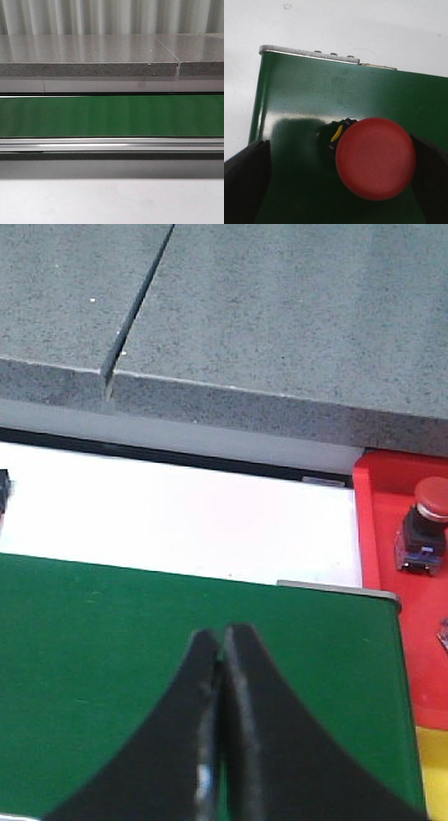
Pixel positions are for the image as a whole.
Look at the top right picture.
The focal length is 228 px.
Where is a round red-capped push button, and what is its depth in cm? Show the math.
Pixel: (375, 158)
Edges: (370, 118), (374, 200)
Span in the image = √((374 − 370)² + (200 − 118)²) = 82 px
True span ≈ 3.8 cm
Distance from the camera = focal length × true span ÷ span in the image = 228 × 3.8 ÷ 82 = 10.6 cm
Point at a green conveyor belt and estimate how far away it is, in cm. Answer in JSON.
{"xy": [422, 103], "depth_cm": 19.2}
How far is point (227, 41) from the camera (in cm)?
24.4
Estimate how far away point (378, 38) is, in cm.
26.5
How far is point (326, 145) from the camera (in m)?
0.18
